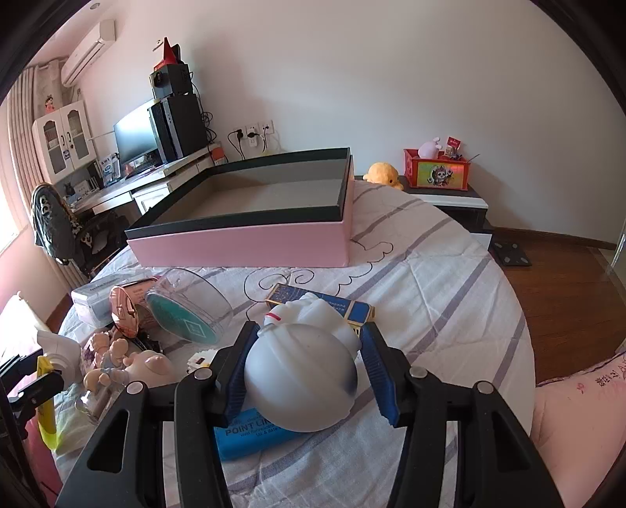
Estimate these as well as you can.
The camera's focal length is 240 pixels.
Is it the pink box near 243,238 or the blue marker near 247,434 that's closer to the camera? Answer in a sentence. I'd say the blue marker.
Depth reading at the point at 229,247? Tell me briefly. Depth: 22.6 centimetres.
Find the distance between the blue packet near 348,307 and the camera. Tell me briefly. Approximately 16.0 centimetres.
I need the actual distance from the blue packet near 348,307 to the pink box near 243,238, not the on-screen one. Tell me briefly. Around 11.6 centimetres, point to point.
